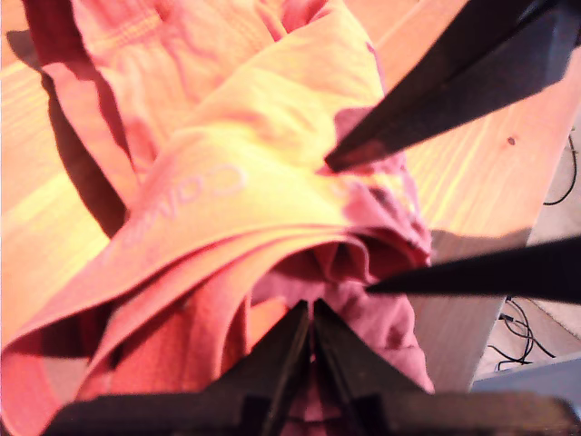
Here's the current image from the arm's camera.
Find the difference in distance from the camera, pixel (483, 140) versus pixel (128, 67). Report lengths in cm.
9.8
